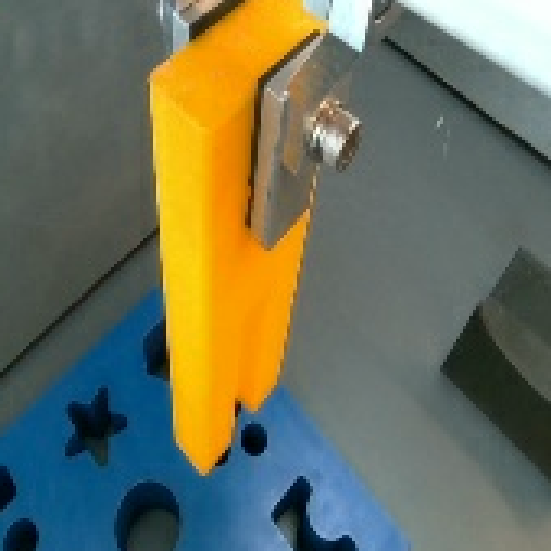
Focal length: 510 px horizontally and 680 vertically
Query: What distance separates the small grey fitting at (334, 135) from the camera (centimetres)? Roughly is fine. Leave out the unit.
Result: 12
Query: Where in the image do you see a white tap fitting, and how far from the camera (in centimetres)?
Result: white tap fitting not visible
